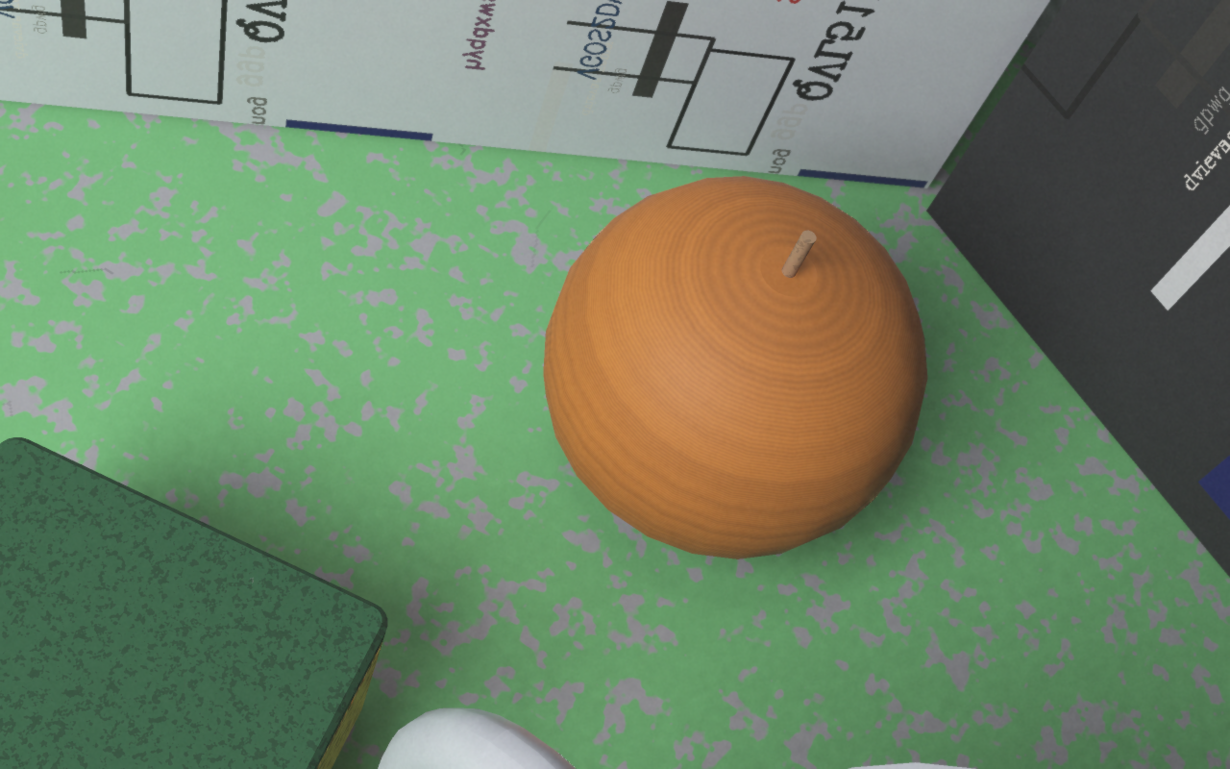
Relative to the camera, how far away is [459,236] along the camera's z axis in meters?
0.343

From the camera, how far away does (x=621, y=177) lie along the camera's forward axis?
0.361 meters

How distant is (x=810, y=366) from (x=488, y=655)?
0.261 feet

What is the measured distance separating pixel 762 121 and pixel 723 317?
94 millimetres

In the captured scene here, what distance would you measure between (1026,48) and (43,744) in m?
0.284

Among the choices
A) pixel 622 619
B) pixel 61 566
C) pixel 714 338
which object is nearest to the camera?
pixel 61 566

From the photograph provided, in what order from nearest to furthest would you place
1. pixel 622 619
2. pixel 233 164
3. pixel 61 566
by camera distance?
pixel 61 566 < pixel 622 619 < pixel 233 164

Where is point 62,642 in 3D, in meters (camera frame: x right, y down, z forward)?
(-0.080, 0.038, 0.244)

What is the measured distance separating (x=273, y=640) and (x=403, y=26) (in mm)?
129

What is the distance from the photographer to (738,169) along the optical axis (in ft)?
1.207

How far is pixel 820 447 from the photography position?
275mm

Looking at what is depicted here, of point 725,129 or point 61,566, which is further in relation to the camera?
point 725,129

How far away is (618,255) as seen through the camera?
28.5 centimetres

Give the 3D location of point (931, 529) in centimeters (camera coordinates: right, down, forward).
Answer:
(6.3, 2.9, 33.5)

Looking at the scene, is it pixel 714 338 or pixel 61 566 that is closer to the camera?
pixel 61 566

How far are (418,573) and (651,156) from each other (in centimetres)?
11.0

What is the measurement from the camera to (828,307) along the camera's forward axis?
0.908ft

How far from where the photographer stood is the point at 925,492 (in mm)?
339

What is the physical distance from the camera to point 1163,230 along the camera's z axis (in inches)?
12.63

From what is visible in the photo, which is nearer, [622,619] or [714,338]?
[714,338]

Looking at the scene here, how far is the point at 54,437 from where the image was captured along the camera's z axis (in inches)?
11.87

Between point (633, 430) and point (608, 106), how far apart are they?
95mm

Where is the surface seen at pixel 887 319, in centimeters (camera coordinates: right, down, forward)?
(4.6, -1.1, 28.3)
